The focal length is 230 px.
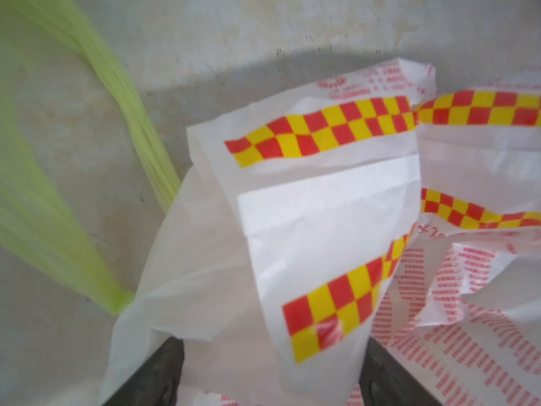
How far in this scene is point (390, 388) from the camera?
6.8 centimetres

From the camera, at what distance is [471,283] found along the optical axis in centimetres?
13.0

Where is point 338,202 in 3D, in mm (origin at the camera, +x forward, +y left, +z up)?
(70, -21, 0)

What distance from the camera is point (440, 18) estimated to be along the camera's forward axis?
17.7 centimetres

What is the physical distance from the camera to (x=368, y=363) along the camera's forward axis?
81 mm

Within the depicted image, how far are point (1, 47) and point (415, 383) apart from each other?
0.610 ft

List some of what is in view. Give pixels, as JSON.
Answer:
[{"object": "bag", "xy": [318, 246]}]

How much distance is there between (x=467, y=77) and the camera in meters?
0.185

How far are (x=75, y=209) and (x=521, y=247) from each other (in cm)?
22.0

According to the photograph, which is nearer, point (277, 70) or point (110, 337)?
point (110, 337)

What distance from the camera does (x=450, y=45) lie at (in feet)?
0.592

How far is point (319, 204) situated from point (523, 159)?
0.097 m

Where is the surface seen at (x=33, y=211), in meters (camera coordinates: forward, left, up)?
(0.089, 0.097, -0.003)

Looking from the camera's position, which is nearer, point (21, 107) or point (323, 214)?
point (323, 214)

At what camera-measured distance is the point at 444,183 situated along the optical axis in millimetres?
117

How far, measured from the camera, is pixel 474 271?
0.424 ft

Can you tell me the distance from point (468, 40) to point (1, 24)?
0.282 metres

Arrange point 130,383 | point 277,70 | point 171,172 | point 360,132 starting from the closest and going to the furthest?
1. point 130,383
2. point 360,132
3. point 171,172
4. point 277,70
